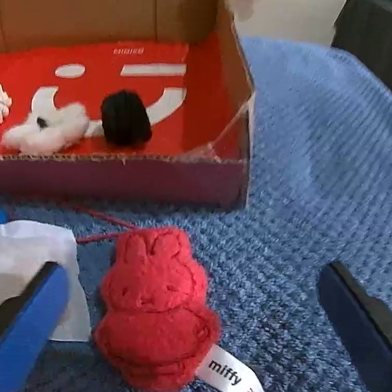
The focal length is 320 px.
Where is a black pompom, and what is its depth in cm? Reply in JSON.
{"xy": [126, 119], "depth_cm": 18.4}
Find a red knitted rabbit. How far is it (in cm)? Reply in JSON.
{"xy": [157, 306], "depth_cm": 10.0}
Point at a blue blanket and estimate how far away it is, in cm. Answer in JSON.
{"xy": [337, 178], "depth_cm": 19.1}
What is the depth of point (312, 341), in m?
0.113
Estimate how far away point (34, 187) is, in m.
0.153
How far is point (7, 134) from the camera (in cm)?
18.9
